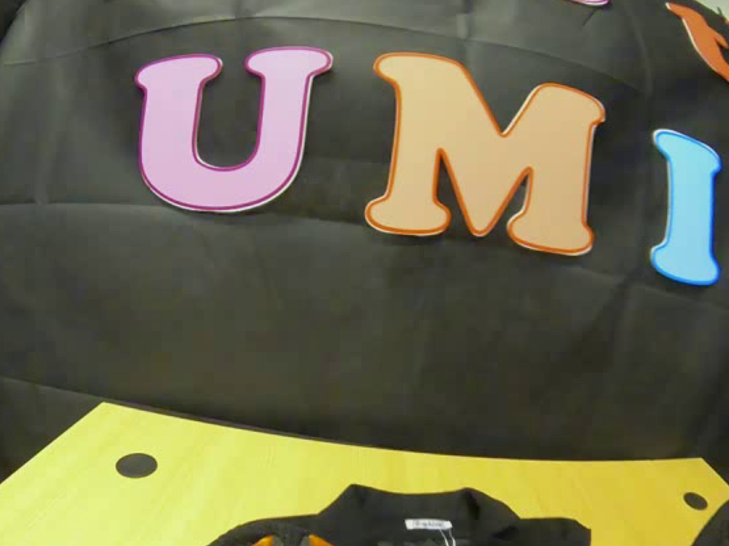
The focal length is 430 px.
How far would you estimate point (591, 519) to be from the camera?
1.188ft

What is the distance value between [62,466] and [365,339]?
0.428m

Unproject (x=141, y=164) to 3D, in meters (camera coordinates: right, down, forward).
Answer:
(-0.319, -0.199, 0.539)

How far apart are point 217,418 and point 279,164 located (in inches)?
16.69

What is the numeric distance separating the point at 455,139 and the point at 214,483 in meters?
0.560

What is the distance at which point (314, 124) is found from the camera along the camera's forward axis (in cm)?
53.0

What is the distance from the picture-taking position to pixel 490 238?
54.3 cm

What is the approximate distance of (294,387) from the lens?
0.550 meters

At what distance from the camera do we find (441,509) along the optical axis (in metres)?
0.374

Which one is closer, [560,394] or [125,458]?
[125,458]

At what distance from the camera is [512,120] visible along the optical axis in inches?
20.61

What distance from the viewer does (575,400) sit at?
55.2 centimetres

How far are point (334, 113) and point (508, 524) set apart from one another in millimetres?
594

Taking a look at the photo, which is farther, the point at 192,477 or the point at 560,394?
the point at 560,394

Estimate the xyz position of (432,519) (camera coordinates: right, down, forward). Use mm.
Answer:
(83, 284, 360)

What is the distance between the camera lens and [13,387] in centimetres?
53.3

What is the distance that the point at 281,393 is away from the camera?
0.551 meters

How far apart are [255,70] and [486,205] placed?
386mm

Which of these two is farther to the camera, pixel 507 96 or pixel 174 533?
pixel 507 96

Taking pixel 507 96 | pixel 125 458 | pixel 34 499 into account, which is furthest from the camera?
pixel 507 96

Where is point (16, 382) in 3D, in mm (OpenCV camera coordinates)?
(-627, 197, 533)

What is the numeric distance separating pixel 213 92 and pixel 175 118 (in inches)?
2.82

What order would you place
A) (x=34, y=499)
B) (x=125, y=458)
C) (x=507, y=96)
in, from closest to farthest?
(x=34, y=499)
(x=125, y=458)
(x=507, y=96)
